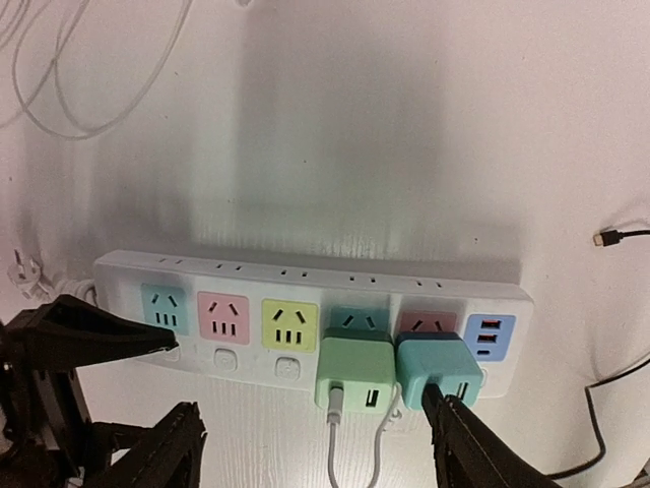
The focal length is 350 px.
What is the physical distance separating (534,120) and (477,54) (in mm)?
58

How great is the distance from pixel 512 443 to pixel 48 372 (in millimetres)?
368

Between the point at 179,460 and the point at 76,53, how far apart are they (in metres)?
0.29

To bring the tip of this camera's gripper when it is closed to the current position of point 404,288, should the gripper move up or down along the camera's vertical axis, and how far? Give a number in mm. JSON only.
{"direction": "up", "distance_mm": 27}

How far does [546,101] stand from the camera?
18.8cm

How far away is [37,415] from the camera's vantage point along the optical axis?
12.2 cm

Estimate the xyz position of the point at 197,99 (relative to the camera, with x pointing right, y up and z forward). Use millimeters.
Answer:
(-80, 96, 209)

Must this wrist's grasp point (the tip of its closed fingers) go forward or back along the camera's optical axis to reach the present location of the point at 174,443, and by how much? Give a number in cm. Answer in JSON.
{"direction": "back", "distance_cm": 2.0}

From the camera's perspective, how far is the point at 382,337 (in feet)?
0.63

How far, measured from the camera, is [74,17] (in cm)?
19.8

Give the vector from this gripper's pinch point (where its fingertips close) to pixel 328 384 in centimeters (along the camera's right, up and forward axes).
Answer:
(0.6, -1.6, 6.7)

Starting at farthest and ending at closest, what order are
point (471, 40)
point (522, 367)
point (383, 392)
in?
point (522, 367) > point (471, 40) > point (383, 392)

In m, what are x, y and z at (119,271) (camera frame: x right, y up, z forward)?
(-0.134, -0.018, 0.210)

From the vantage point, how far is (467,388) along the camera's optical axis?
0.15 meters

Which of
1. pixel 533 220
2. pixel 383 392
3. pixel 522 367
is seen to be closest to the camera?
pixel 383 392

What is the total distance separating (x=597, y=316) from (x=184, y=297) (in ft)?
1.03

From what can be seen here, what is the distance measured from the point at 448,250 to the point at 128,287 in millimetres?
215

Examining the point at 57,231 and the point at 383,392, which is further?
the point at 57,231

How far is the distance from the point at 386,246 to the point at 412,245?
1.7 centimetres

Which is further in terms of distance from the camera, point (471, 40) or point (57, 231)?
point (57, 231)

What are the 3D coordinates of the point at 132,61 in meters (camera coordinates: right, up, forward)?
(-0.134, 0.133, 0.205)

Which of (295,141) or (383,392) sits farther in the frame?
(295,141)

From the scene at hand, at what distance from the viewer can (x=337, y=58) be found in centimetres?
19.6

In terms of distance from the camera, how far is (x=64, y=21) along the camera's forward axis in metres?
0.20

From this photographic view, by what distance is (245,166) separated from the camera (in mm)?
217

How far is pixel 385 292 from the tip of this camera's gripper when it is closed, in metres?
0.11

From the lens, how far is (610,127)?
18.5 centimetres
